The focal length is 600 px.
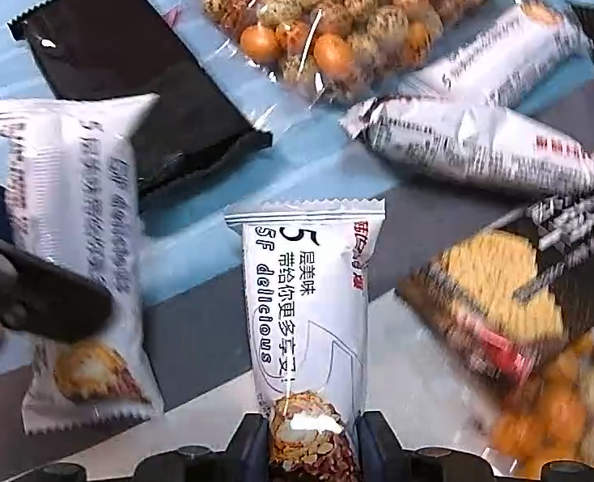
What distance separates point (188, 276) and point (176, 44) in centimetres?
10.1

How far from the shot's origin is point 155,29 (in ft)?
0.789

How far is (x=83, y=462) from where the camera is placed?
170 mm

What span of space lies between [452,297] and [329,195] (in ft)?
0.202

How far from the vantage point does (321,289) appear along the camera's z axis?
0.152 m

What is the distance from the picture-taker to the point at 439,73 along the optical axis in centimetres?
24.6

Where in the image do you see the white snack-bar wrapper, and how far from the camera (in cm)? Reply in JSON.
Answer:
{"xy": [307, 298], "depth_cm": 15.1}

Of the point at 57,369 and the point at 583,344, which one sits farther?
the point at 583,344

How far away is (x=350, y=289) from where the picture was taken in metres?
0.153

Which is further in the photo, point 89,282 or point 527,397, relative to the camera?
point 527,397

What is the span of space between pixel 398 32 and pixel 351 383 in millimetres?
155

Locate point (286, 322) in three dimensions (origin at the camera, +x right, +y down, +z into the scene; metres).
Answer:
(-0.003, 0.020, 0.149)

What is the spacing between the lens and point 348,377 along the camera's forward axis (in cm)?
14.3

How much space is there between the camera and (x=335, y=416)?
0.448 feet

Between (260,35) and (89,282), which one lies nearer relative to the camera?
(89,282)

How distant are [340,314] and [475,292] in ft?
0.211

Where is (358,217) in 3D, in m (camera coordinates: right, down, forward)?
(0.017, -0.006, 0.163)

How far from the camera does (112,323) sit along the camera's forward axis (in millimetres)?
163
